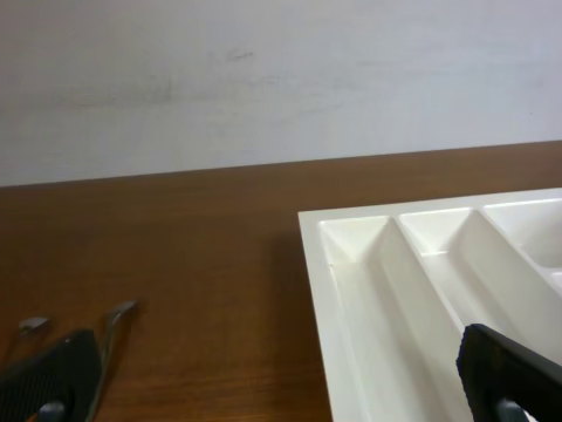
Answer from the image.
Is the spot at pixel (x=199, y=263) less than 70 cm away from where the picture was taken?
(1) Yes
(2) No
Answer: 1
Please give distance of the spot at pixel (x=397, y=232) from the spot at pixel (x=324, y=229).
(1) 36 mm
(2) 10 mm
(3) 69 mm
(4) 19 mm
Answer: 3
